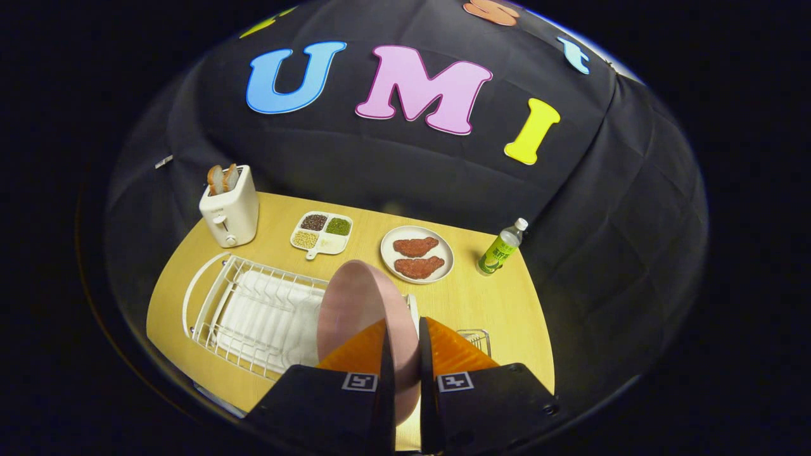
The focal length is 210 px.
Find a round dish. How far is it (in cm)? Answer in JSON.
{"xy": [409, 232], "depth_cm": 59.8}
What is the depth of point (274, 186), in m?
0.62
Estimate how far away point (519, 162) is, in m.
0.64
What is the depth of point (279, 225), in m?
0.51
